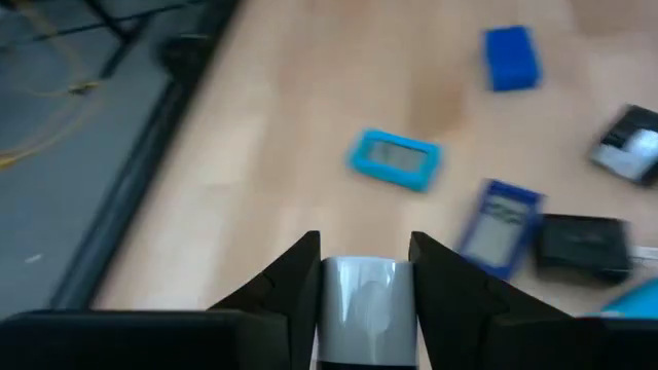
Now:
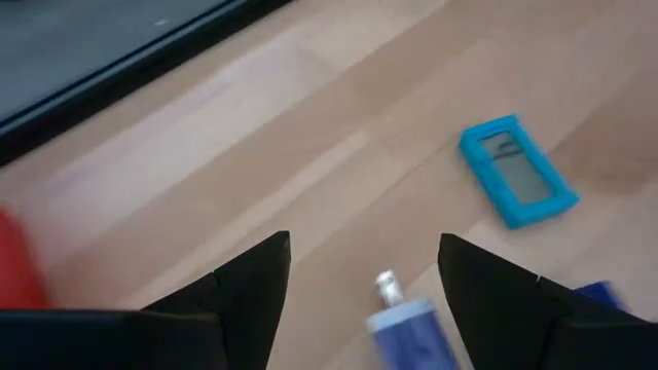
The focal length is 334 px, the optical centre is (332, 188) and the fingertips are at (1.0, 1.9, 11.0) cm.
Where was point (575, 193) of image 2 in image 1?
[435, 145]
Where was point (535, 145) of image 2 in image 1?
[393, 134]
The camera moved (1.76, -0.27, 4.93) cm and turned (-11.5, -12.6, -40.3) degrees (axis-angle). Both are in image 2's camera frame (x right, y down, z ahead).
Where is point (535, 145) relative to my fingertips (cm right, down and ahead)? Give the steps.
Same point in image 1: (393, 134)
Lens distortion: small, but the parallax is too slight for a reliable depth
Depth ≈ 18.8 cm
Right of the camera ≈ 11.6 cm
Down from the camera ≈ -2.5 cm
From the fingertips = (right, down, depth) - fingertips = (11.6, -2.5, 18.8) - (1.0, 1.9, 11.0) = (10.6, -4.4, 7.8) cm
Would the fingertips close on that exact spot? no
